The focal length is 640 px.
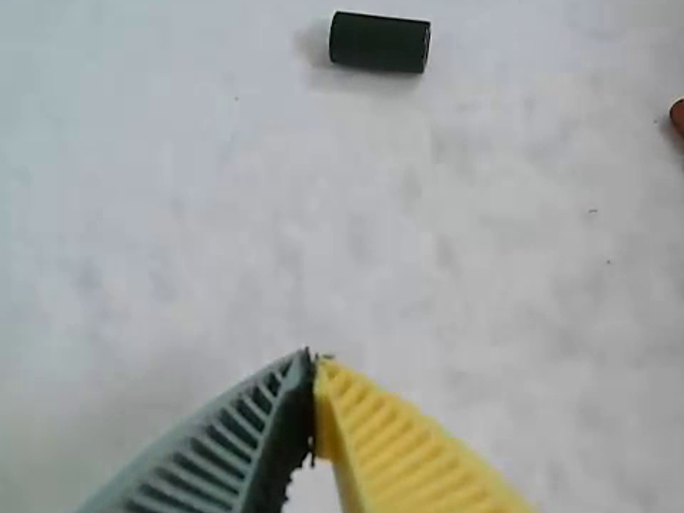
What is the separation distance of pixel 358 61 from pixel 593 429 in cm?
13.3

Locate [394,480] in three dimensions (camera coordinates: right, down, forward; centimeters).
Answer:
(0.7, 3.2, 9.4)

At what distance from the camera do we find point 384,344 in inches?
6.90

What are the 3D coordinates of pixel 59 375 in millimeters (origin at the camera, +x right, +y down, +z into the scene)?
(-76, 32, 177)

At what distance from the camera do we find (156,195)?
201 millimetres

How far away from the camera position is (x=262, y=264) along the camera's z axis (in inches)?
7.41

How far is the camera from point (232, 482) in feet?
0.295

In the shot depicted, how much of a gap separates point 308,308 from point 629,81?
0.415 feet

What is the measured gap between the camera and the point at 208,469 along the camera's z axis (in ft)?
0.300

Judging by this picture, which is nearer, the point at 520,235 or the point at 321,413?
the point at 321,413

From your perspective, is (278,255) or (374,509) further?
(278,255)

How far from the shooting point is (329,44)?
0.214m

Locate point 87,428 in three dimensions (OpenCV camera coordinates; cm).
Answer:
(-6.6, 4.4, 17.1)

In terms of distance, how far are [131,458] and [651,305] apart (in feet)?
0.468

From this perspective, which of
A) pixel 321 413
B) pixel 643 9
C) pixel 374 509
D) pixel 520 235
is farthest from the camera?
pixel 643 9

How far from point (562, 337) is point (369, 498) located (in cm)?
9.9

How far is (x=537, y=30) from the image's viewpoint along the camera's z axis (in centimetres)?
21.6

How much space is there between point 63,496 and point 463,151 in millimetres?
145

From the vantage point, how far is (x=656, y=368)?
0.167m

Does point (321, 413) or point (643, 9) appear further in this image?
point (643, 9)

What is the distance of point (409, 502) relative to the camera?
8.9 cm

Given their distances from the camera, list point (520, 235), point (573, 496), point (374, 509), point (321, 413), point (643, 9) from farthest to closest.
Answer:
1. point (643, 9)
2. point (520, 235)
3. point (573, 496)
4. point (321, 413)
5. point (374, 509)

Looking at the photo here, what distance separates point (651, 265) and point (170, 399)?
137mm
